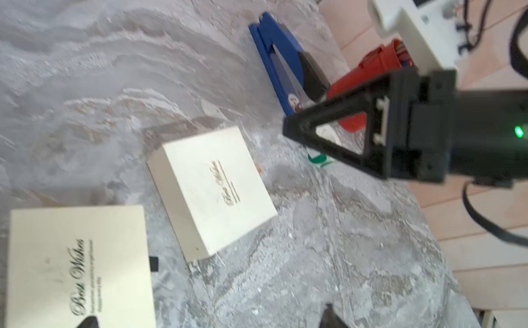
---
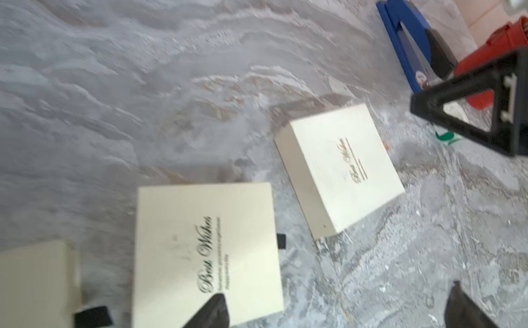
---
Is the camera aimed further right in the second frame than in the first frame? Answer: no
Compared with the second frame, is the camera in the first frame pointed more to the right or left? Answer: right
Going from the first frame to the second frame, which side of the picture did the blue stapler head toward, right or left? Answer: right
